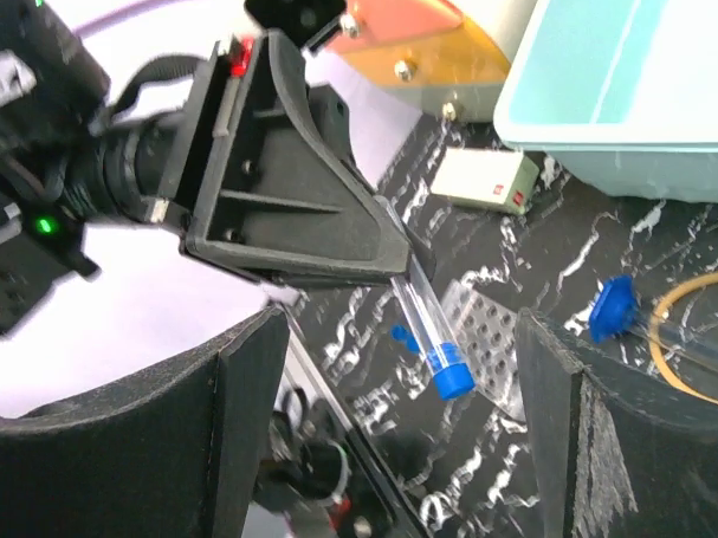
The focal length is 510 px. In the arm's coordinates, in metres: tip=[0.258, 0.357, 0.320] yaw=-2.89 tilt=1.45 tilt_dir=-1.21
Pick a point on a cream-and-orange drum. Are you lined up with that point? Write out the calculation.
Cream-and-orange drum: at (435, 23)
Where the gripper would land, going straight down: (707, 452)
Gap right in the image ≈ -0.070 m
Gap up in the image ≈ 0.329 m
Image right, in the arm's axes = (cos(yaw), sin(yaw)) = (cos(-2.89), sin(-2.89)) = (-0.969, -0.249)
Image up, in the arm's axes = (-sin(yaw), cos(yaw)) = (0.249, -0.969)
Move = gap right × image right + gap up × image up = -0.070 × (-0.969, -0.249) + 0.329 × (0.249, -0.969) = (0.150, -0.301) m
Goal = tip + move = (0.258, 0.357) + (0.150, -0.301) = (0.408, 0.056) m
Distance to move = √(0.150² + (-0.301)²) = 0.336 m
Lined up (within 0.02 m)? 0.336 ≥ 0.02, so no
